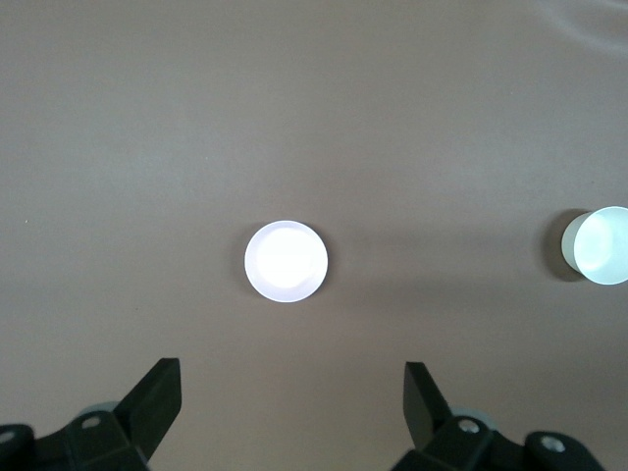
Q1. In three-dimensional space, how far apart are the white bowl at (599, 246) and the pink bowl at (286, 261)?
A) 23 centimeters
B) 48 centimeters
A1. B)

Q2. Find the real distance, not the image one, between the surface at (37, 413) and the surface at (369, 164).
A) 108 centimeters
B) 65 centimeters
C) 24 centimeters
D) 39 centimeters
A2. B)

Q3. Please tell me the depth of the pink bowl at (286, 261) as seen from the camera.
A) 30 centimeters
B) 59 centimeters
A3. B)

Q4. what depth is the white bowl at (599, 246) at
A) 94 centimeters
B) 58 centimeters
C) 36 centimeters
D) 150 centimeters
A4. B)

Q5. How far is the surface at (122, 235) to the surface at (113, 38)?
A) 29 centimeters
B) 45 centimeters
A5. A)

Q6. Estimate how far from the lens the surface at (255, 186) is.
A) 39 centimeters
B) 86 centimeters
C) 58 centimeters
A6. C)

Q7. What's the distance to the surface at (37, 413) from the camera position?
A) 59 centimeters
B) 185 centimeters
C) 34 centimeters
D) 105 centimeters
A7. A)

